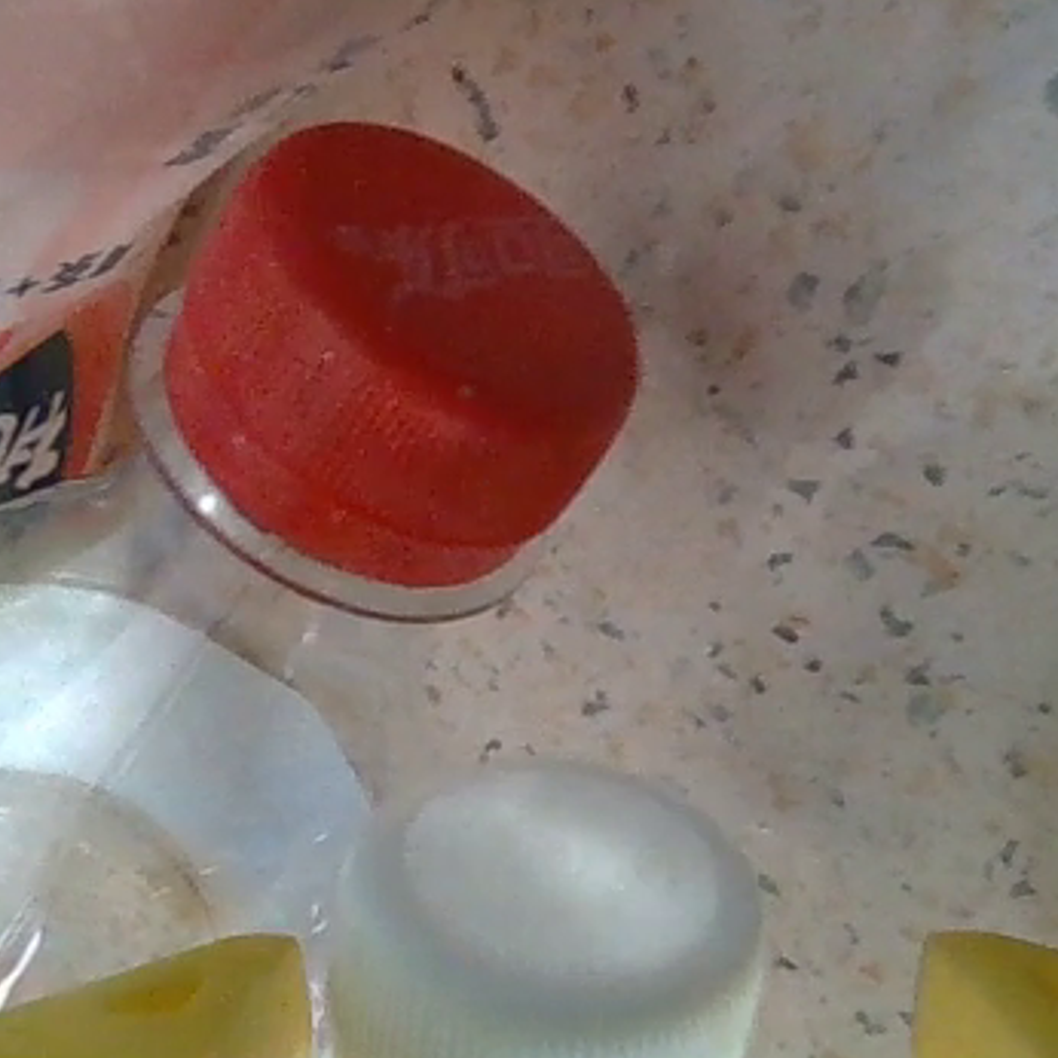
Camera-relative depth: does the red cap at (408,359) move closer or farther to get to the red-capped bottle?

farther

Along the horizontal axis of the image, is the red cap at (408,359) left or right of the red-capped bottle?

right

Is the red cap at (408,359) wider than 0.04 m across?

Nope.

